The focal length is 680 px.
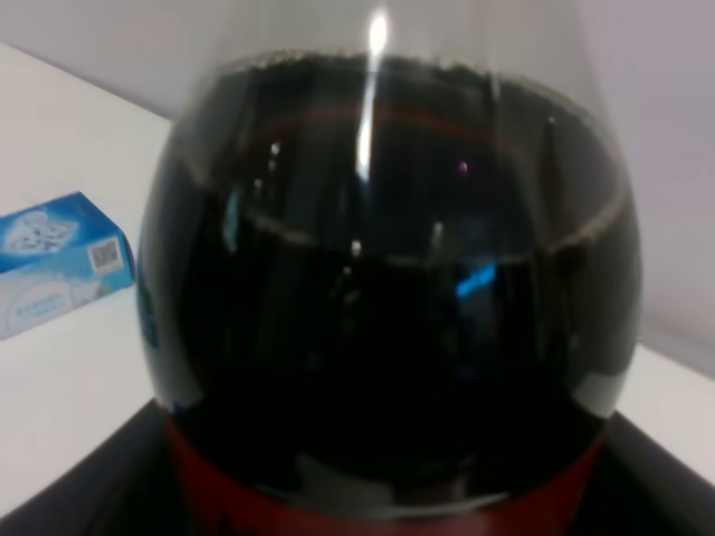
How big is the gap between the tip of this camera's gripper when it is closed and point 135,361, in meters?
0.291

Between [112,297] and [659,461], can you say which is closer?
[659,461]

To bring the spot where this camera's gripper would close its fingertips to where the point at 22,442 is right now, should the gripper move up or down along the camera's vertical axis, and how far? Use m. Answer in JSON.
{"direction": "down", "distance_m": 0.054}

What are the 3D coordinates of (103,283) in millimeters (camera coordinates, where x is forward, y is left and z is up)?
(415, 155, -9)

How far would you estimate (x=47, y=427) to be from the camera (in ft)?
1.117

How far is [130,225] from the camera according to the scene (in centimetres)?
48.1

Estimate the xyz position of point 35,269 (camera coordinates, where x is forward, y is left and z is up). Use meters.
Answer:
(0.376, 0.178, 0.000)

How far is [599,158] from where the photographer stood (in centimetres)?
40.4

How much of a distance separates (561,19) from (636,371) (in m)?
0.207

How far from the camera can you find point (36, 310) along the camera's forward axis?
0.390m

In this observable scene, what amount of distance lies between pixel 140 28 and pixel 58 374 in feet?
1.088

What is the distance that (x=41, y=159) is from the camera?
541mm

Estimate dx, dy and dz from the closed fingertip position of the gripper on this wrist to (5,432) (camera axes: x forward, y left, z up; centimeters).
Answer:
(21.6, 17.6, -5.0)

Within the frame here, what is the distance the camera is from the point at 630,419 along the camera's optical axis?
0.104 metres

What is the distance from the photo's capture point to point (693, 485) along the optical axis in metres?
0.087

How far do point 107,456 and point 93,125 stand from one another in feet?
1.824

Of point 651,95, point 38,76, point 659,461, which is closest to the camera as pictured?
point 659,461

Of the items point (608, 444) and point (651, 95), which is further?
point (651, 95)

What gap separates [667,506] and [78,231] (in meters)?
0.375

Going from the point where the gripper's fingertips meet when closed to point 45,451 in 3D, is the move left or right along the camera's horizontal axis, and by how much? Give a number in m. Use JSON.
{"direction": "left", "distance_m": 0.153}

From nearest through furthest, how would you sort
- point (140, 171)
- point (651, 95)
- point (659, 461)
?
point (659, 461) → point (651, 95) → point (140, 171)

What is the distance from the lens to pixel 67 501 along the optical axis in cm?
8.1

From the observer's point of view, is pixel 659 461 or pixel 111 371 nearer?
pixel 659 461

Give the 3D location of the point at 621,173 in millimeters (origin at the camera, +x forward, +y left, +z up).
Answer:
(399, -152, 55)

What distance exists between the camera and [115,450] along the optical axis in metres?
0.094

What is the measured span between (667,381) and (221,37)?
0.388 metres
